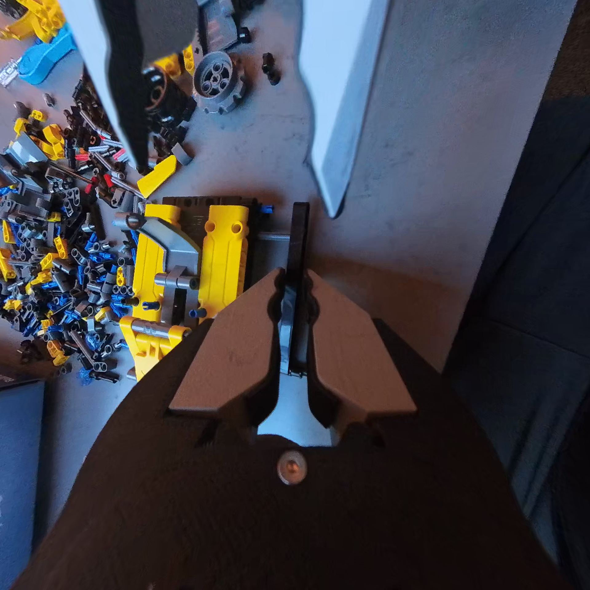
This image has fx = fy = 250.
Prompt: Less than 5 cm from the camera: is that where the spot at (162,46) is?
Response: No.

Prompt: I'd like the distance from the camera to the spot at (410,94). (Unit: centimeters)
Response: 13.7 cm.

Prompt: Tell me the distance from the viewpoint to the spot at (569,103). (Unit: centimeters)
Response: 21.5 cm.

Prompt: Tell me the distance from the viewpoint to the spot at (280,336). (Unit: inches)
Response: 5.8 in.

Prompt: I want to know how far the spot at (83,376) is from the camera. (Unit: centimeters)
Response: 20.6 cm.

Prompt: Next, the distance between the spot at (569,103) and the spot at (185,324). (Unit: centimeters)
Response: 36.0 cm.

